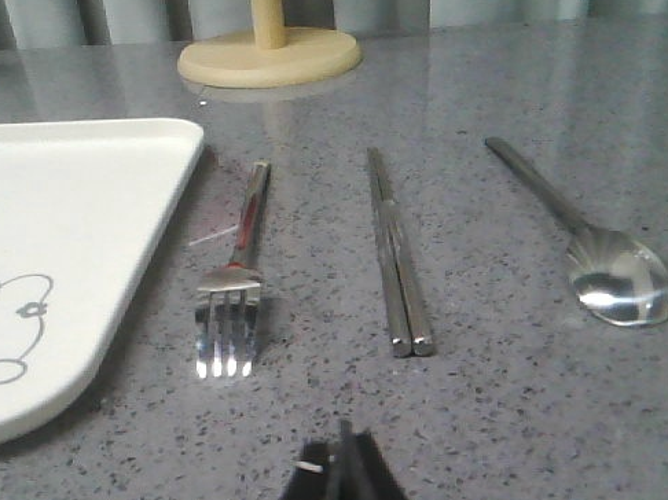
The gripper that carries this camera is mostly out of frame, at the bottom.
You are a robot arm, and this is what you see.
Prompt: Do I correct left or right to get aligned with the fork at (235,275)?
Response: left

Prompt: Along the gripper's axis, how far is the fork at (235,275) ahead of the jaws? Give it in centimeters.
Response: 13.9

